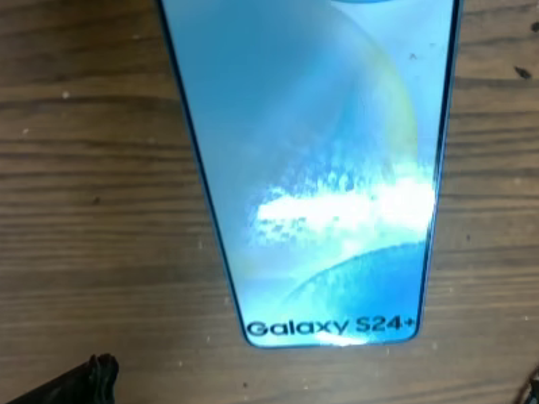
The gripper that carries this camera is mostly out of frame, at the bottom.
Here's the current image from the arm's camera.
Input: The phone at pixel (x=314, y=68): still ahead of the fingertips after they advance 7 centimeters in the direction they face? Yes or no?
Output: No.
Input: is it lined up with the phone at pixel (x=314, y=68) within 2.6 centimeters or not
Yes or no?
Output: No.
